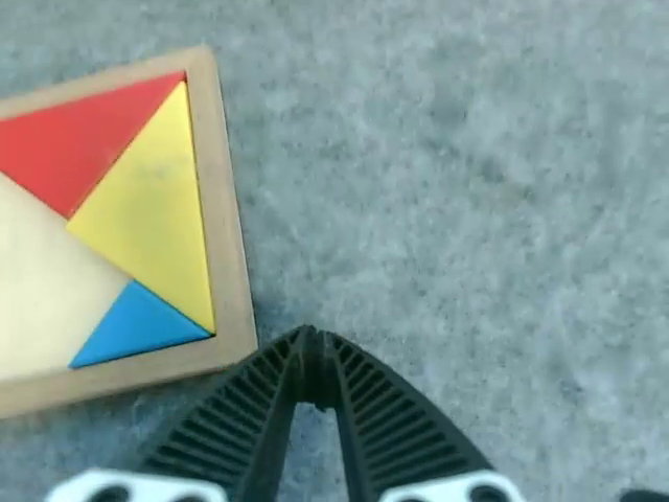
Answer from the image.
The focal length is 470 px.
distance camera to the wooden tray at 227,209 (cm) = 15
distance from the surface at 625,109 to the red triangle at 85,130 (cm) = 18
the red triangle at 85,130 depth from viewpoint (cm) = 17
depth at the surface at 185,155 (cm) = 16
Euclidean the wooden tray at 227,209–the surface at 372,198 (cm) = 5
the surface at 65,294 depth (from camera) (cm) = 16
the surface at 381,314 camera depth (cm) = 15
